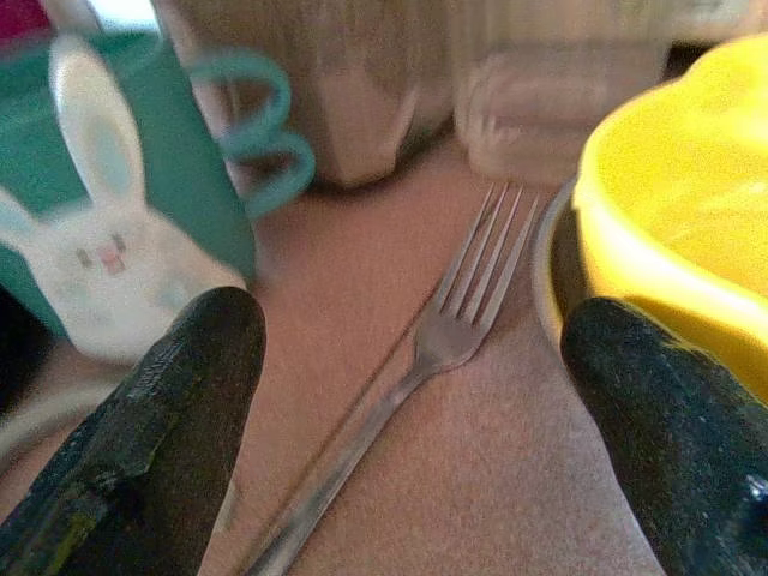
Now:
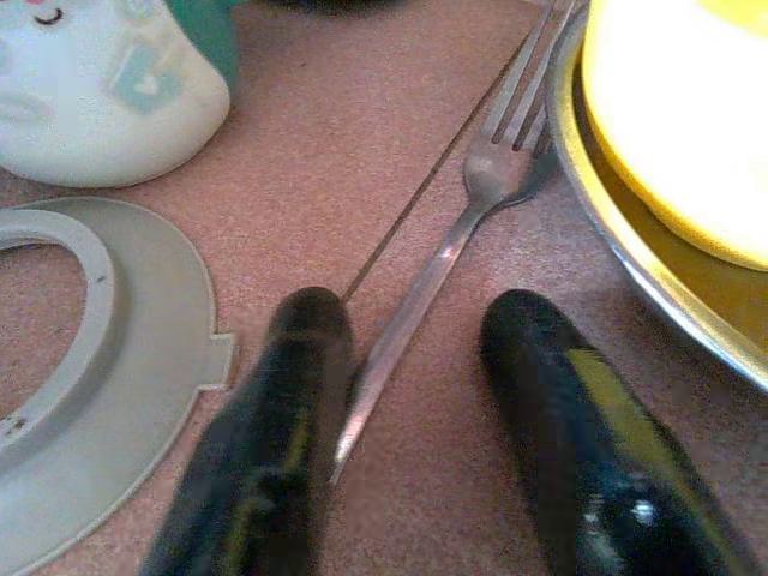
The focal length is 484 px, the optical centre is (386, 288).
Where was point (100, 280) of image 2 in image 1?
hidden
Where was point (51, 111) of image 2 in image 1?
[113, 318]
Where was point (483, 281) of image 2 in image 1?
[432, 431]
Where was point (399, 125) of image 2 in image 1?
[380, 292]
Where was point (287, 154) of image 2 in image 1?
[291, 321]
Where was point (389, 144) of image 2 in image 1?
[371, 309]
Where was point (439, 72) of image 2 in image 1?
[418, 242]
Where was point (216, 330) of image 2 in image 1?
hidden
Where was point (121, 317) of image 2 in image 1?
hidden
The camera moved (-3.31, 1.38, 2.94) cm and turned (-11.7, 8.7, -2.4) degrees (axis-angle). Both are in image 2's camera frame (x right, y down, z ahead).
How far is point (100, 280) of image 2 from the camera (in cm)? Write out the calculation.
In image 1: hidden, so can't triangulate
Depth ~ 10.6 cm
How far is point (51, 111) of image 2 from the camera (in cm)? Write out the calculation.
In image 1: (113, 318)
Lens distortion: small
Without the rotation = (113, 318) rotated by (11.7, -8.7, 2.4) degrees = (3, 202)
Shift in y = 202 - 111 = 91 px
Pixels from centre = 202 - 288 = -86 px
Depth = (focal length * move down - pixels from centre * move ahead) / shift = (484 * 1.38 - (-86) * 2.94) / 91 = (667.92 - (-252.84)) / 91 = 920.76 / 91 = 10.1 cm
